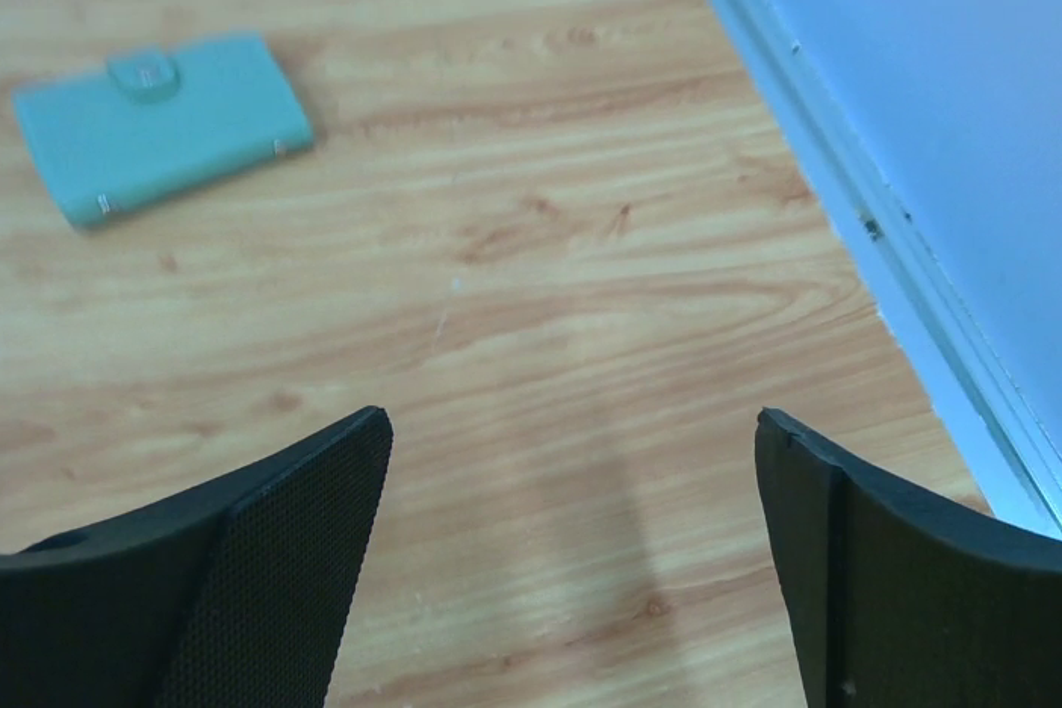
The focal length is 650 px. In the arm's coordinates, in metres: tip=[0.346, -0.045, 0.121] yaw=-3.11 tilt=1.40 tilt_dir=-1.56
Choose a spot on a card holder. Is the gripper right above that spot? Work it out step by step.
Card holder: at (147, 126)
Spot straight below the gripper: (548, 537)
Gap right in the image ≈ -0.182 m
Gap up in the image ≈ 0.164 m
Image right, in the arm's axes = (cos(yaw), sin(yaw)) = (cos(-3.11), sin(-3.11)) = (-1.000, -0.032)
Image up, in the arm's axes = (-sin(yaw), cos(yaw)) = (0.032, -1.000)
Move = gap right * image right + gap up * image up = -0.182 * (-1.000, -0.032) + 0.164 * (0.032, -1.000) = (0.187, -0.158) m
Goal = tip + move = (0.346, -0.045) + (0.187, -0.158) = (0.533, -0.203) m
Distance to move = sqrt(0.187^2 + (-0.158)^2) = 0.245 m
Lined up (within 0.02 m)? 0.245 >= 0.02, so no
